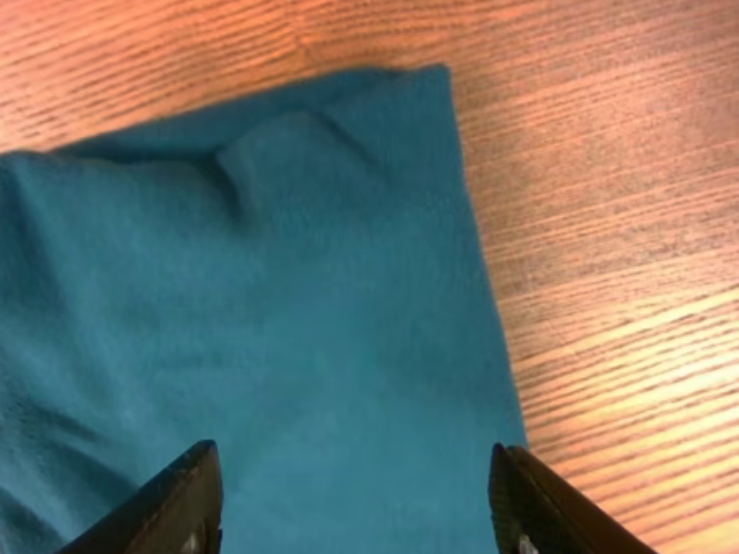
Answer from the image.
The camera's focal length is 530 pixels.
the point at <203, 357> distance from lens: 19.0 cm
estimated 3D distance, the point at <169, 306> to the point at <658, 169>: 17.9 cm
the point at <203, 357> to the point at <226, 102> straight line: 8.9 cm
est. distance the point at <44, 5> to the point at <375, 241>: 12.7 cm
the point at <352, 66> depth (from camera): 17.3 cm
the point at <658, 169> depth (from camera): 18.9 cm
